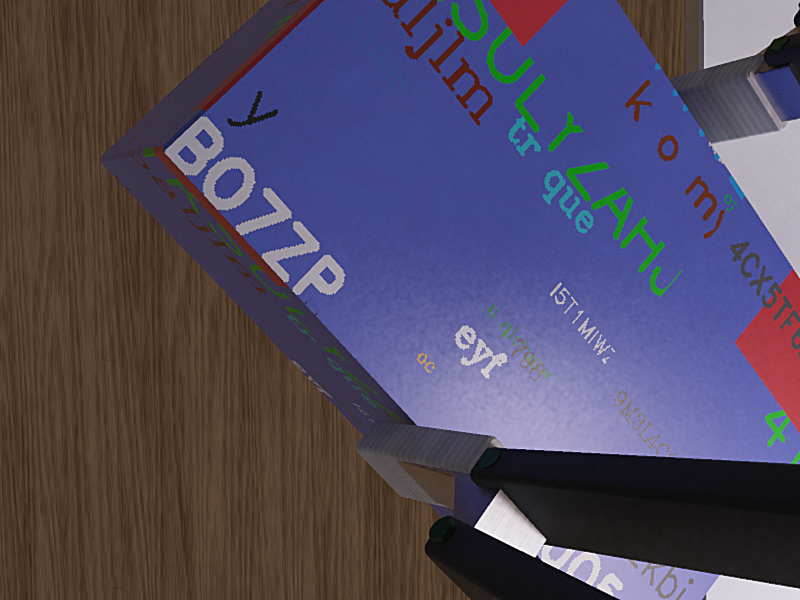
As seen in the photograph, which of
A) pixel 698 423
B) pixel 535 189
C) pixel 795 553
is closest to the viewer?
pixel 795 553

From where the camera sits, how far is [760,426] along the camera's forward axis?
24.9cm

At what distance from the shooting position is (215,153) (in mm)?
184

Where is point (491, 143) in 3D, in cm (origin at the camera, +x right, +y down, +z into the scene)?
(1.8, -3.1, 20.9)

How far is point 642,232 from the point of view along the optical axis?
22.8 centimetres

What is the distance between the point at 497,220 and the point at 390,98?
0.034m

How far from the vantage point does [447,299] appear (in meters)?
0.208

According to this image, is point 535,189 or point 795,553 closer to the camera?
point 795,553

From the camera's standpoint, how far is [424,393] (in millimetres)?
207

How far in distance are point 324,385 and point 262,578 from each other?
1.347 m

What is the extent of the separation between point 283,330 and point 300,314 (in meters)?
0.029

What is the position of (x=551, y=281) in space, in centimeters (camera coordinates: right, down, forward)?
(3.2, -0.4, 21.8)

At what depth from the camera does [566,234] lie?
0.219m

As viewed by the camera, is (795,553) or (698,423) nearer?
(795,553)

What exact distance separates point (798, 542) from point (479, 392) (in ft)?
0.290

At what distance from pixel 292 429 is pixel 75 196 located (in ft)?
1.507

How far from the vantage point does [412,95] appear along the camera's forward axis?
0.200 metres

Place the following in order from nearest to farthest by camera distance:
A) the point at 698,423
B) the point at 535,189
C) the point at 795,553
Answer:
the point at 795,553, the point at 535,189, the point at 698,423

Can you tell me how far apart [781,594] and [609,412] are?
40.1cm

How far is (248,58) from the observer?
0.631 feet

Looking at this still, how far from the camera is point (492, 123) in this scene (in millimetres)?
209

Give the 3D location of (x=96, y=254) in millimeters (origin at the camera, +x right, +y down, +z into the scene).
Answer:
(-438, -66, 1500)
